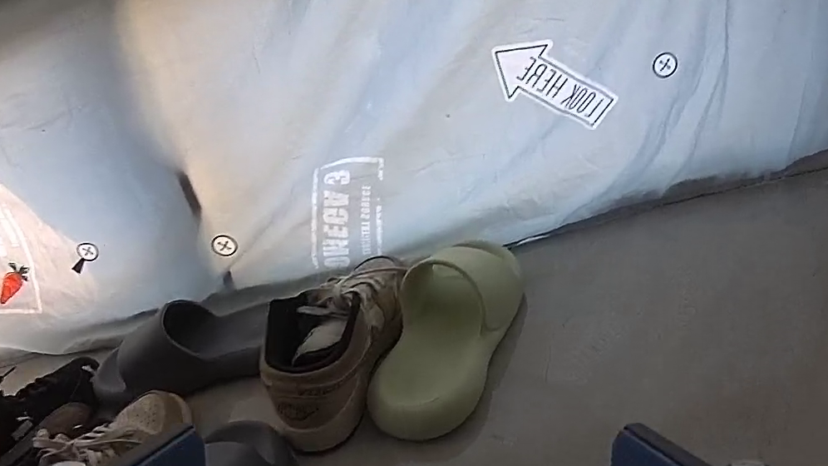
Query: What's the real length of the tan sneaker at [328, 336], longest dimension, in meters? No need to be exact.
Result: About 0.17 meters.
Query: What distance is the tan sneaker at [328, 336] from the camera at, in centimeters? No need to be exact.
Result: About 56 centimeters.
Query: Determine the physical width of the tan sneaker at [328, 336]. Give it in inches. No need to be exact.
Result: About 4 inches.
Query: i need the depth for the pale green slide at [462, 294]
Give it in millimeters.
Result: About 596 millimeters.
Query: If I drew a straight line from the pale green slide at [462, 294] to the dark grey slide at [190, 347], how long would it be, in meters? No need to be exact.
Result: About 0.30 meters.
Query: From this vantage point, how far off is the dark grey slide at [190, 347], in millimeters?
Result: About 653 millimeters.
